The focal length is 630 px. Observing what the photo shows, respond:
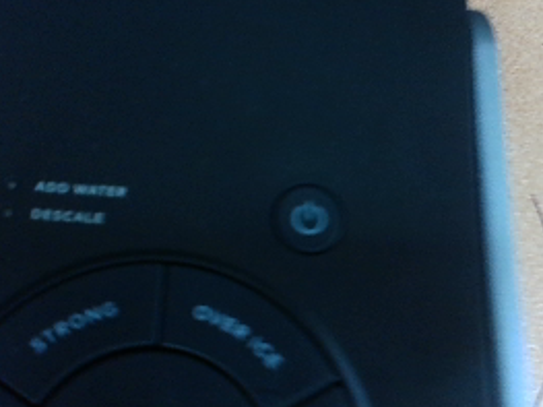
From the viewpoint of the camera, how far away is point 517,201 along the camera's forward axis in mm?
434

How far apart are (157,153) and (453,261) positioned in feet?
0.176

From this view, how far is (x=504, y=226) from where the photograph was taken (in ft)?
0.362

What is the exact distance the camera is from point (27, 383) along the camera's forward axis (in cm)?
9.7

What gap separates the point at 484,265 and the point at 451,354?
0.016 meters

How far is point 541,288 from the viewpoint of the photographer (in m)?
0.420

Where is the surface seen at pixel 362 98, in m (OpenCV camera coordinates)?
(0.017, -0.019, 0.115)

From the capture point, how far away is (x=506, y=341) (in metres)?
0.105

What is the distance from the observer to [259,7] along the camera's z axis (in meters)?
0.118

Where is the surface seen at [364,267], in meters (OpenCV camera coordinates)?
(0.016, 0.011, 0.106)

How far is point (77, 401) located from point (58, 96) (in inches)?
2.02

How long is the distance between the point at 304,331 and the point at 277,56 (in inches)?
1.96

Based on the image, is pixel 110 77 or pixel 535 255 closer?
pixel 110 77

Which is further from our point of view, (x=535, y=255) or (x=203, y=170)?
(x=535, y=255)

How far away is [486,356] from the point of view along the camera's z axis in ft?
0.340

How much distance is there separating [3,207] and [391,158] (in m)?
0.066

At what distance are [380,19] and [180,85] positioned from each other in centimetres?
4.0

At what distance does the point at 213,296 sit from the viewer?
103mm

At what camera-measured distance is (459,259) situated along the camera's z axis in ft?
0.353

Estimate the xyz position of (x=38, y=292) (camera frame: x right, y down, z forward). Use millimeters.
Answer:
(-37, 14, 101)

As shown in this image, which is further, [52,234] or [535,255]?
[535,255]
